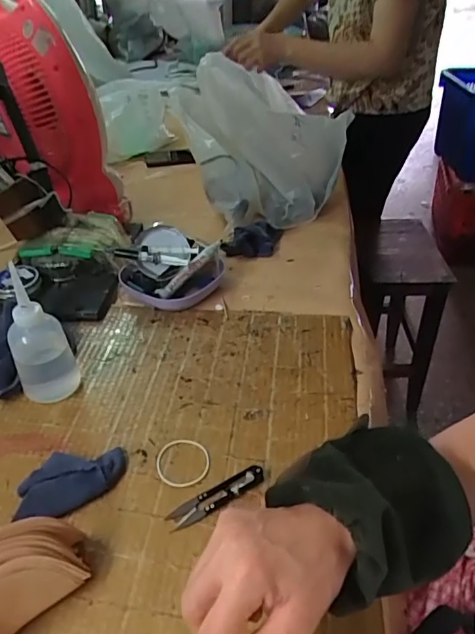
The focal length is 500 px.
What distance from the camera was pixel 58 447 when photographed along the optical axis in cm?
53.6

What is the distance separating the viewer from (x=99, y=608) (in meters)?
0.415

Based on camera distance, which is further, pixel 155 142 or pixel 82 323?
pixel 155 142

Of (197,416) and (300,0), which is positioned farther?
(300,0)

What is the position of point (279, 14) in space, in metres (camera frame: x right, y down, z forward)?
(0.117, -0.839, 1.390)

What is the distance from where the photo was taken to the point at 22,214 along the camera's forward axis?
0.747m

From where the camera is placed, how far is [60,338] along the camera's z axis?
58.4cm

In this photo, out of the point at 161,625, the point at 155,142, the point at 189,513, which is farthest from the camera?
the point at 155,142

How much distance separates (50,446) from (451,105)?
2.143 m

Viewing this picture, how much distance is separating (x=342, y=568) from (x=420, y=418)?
1374mm

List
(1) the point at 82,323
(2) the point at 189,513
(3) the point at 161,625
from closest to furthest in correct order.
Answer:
(3) the point at 161,625
(2) the point at 189,513
(1) the point at 82,323

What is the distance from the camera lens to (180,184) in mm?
1127

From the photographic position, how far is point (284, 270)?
2.654ft

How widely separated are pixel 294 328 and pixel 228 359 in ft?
0.349

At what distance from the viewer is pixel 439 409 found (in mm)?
1636

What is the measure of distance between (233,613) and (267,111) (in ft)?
2.856

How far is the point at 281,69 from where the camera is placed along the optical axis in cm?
179.2

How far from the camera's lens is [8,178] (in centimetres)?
73.9

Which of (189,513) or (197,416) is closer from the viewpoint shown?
(189,513)

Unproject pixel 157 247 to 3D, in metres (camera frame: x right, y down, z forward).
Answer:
(-0.115, -0.100, 0.725)

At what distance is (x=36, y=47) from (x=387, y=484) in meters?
0.858

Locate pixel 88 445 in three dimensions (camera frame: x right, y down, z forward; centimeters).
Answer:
(-16.0, 13.9, 53.9)

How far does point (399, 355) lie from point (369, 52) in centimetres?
101.5
